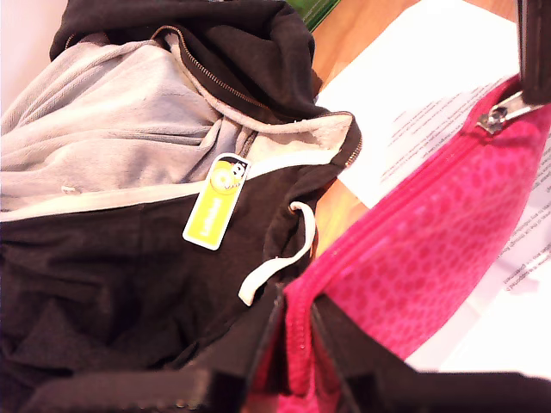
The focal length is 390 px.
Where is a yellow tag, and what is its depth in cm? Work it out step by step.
Location: (215, 204)
Opposite edges: (199, 244), (234, 154)
Size in the image = sqrt((234 - 199)**2 + (244 - 154)**2) = 97 px
Physical size ~ 10.0 cm
Distance from the camera = focal length * physical size / size in the image = 390 * 10.0 / 97 = 40.2 cm
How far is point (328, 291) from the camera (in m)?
0.119
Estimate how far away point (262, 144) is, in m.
0.412
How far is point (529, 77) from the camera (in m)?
0.153
